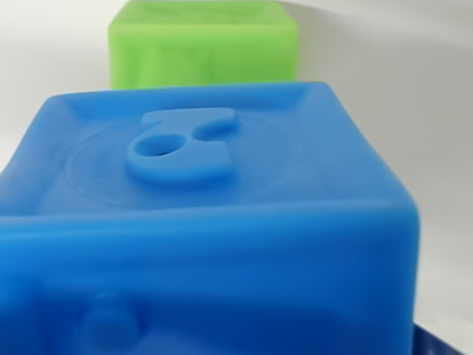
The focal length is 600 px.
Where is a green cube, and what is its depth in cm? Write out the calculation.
Position in the image: (164, 41)
Edges: (110, 44), (296, 44)
Apparent size = 296 - 110 = 186 px
True size: about 5.5 cm
Distance from the camera = focal length * true size / apparent size = 600 * 5.5 / 186 = 17.7 cm
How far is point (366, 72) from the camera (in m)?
0.23
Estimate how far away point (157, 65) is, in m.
0.18
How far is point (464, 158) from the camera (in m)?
0.24
